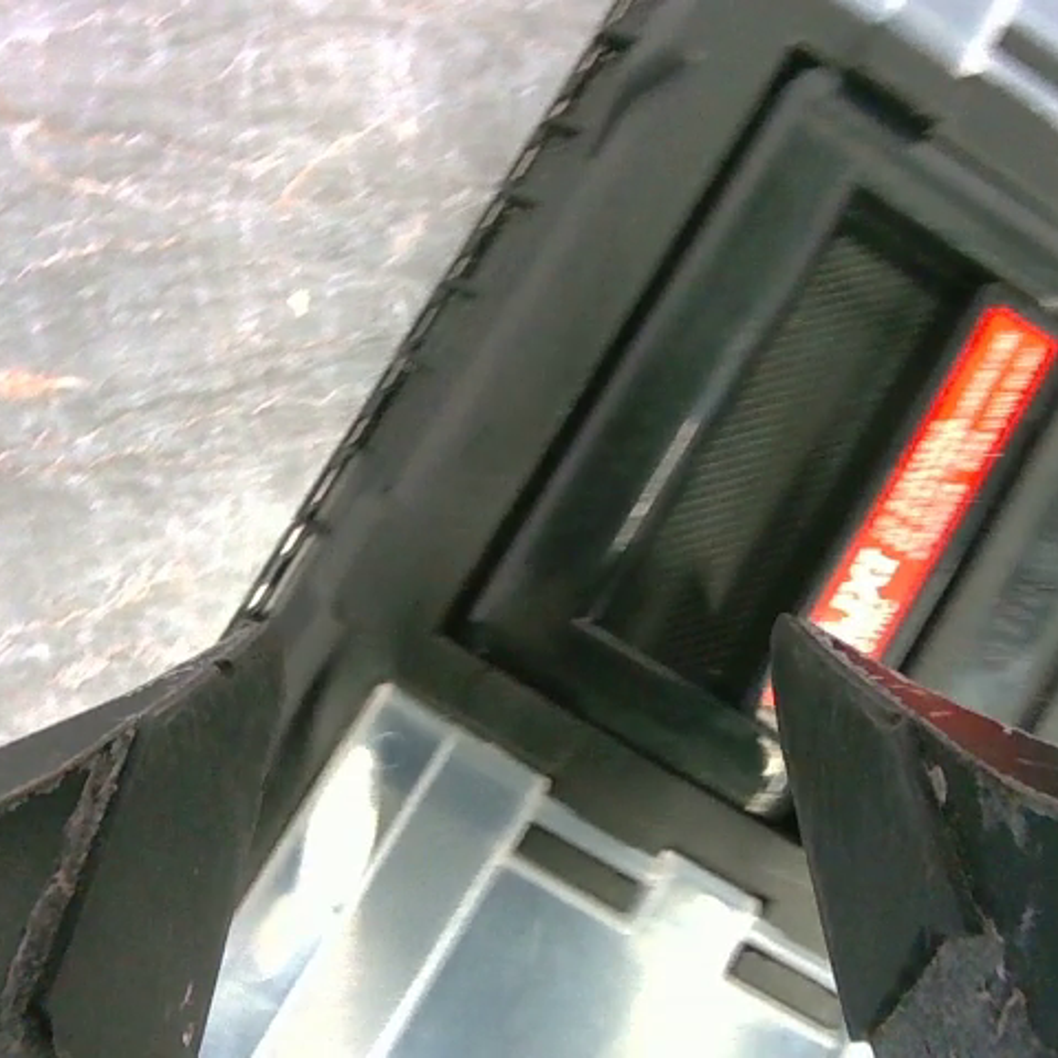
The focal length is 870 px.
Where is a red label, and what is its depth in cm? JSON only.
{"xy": [893, 552], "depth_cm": 16.1}
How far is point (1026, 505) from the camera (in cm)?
16.1
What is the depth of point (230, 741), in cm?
12.2
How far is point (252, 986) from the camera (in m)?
0.148
